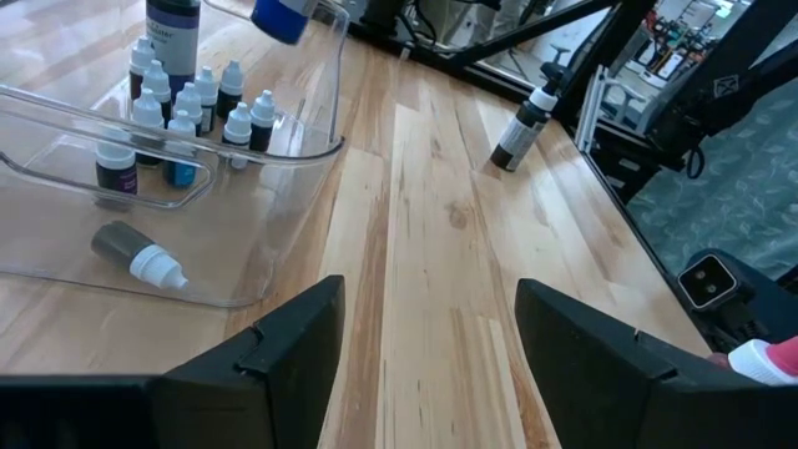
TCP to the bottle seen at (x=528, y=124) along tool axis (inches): 14.3
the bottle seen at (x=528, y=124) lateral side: right
